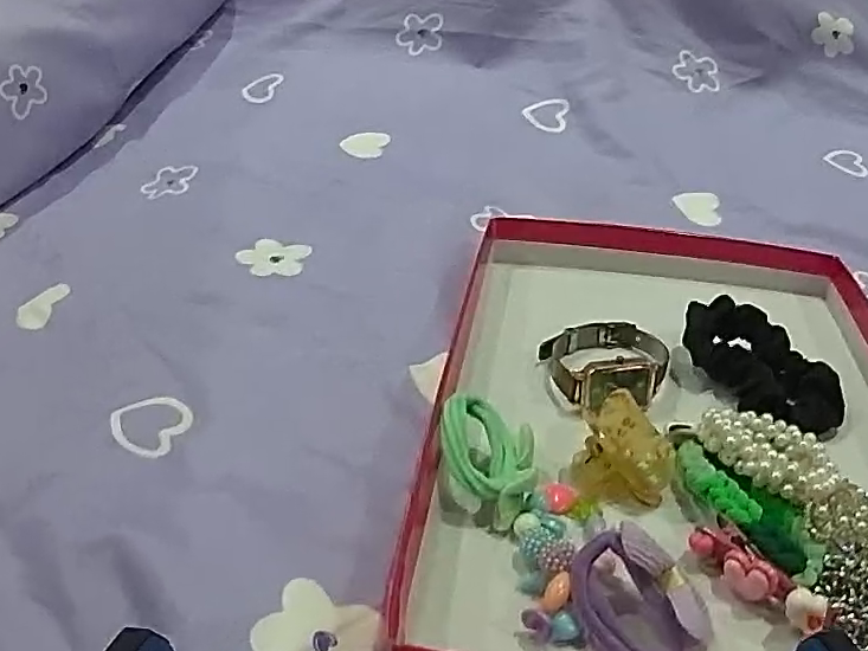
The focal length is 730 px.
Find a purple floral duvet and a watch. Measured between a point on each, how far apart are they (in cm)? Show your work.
Purple floral duvet: pixel (59, 95), depth ≈ 46.2 cm
Watch: pixel (638, 373), depth ≈ 31.0 cm
Gap in the image plane ≈ 46.6 cm
Depth gap = 46.2 - 31.0 = 15.2 cm
Total distance = sqrt(gap in the image plane^2 + depth gap^2) = sqrt(46.6^2 + 15.2^2) = 49.0 cm
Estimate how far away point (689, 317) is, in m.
0.34
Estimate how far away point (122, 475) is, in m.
0.27
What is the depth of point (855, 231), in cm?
45.4
